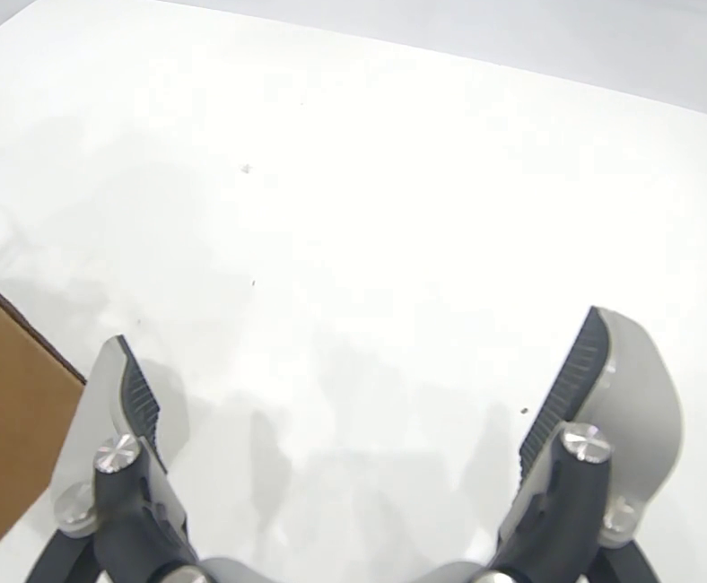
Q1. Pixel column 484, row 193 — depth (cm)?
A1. About 28.5 cm from the camera.

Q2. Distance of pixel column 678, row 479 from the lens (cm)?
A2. The depth is 18.7 cm.

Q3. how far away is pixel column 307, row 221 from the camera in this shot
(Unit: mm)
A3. The camera is 290 mm from pixel column 307, row 221.

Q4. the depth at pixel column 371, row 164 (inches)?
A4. Somewhere near 12.2 in.

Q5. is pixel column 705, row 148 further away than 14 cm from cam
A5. Yep.

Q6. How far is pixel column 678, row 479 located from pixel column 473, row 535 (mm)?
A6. I'd say 94 mm.

